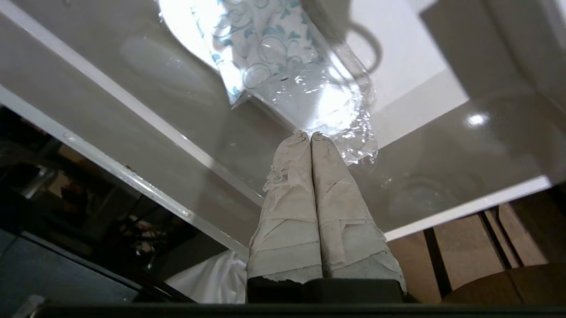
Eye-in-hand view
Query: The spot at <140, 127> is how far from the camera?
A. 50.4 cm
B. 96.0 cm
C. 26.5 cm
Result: C. 26.5 cm
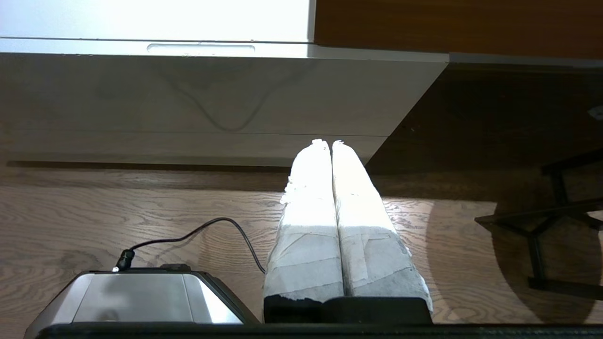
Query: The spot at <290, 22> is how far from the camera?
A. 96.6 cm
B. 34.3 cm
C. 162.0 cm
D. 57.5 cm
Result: B. 34.3 cm
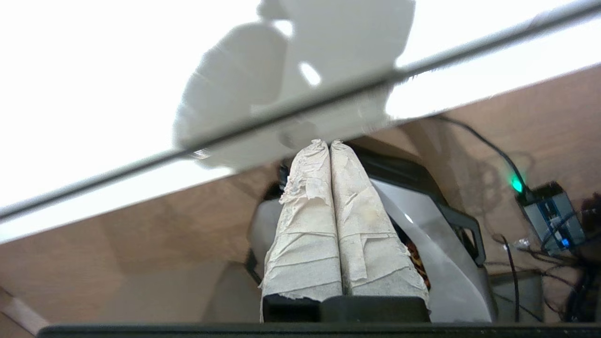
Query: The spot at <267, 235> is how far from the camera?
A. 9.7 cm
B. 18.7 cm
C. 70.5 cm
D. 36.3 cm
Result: C. 70.5 cm
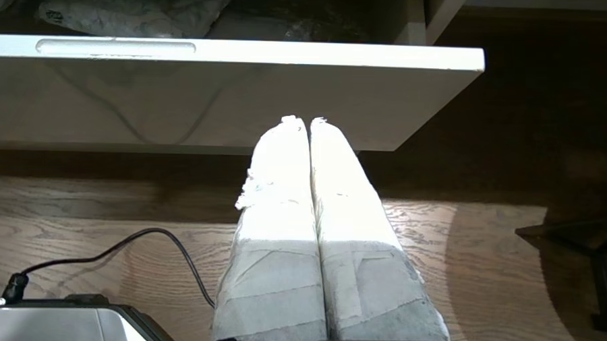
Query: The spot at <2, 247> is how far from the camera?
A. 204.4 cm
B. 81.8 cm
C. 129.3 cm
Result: B. 81.8 cm
